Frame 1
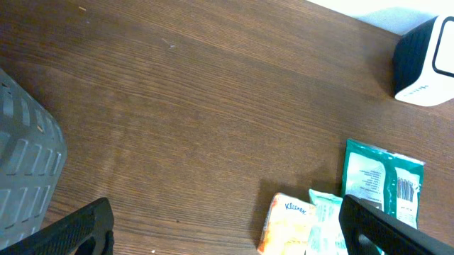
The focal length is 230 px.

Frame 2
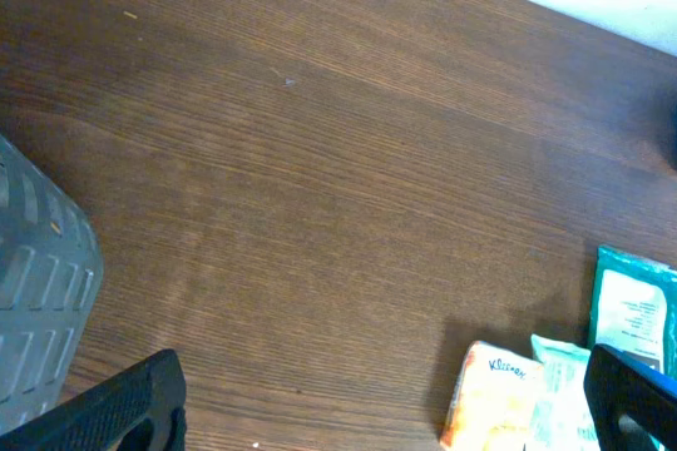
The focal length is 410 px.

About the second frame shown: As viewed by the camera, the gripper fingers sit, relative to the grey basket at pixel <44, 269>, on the right.
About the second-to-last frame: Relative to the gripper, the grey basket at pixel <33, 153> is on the left.
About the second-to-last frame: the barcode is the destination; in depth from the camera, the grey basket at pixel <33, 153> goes farther
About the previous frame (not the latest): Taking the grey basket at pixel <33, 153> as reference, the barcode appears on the right side in the photo.
